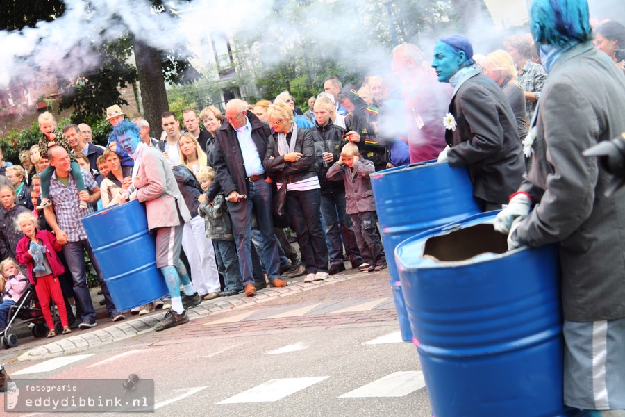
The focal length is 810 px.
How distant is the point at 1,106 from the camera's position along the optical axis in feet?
42.3

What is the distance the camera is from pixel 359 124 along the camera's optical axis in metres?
9.11

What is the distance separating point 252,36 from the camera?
1115 centimetres

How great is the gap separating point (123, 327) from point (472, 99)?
18.4ft

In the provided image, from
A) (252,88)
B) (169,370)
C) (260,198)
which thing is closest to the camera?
(169,370)

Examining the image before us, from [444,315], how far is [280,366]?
3161 mm

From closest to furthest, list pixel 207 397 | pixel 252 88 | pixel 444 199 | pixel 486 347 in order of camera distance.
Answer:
pixel 486 347
pixel 444 199
pixel 207 397
pixel 252 88

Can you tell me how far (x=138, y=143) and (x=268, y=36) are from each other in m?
3.36

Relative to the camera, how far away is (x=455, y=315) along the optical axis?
2738mm

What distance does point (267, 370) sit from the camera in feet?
18.7

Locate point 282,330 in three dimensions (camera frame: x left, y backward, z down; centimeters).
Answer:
(26, -706, 107)

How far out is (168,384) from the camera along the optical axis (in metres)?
5.89

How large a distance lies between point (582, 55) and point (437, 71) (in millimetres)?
1794

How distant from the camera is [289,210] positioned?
9.41 metres

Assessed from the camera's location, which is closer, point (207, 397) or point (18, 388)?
point (207, 397)

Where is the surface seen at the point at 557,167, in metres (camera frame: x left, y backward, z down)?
(-0.79, -2.61, -0.13)

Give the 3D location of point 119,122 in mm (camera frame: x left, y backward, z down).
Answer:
(2093, -8734, -928)

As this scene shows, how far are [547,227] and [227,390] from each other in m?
3.27

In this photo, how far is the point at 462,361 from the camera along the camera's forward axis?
9.12 feet

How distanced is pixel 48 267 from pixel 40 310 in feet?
2.11

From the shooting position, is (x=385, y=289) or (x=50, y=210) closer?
(x=385, y=289)

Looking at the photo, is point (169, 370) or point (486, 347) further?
point (169, 370)

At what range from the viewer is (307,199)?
30.5 feet
